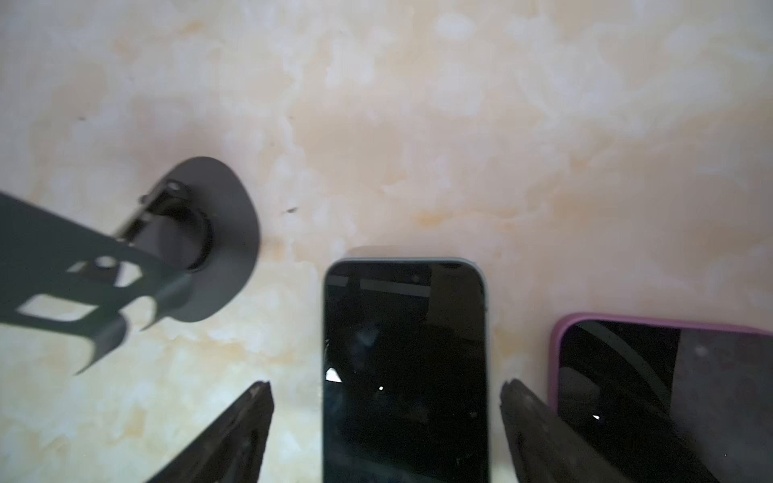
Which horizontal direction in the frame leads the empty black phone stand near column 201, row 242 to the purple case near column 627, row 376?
Right.

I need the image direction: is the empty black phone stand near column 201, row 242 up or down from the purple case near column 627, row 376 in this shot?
Up.

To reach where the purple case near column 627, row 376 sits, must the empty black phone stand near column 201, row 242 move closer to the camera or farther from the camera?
Closer.

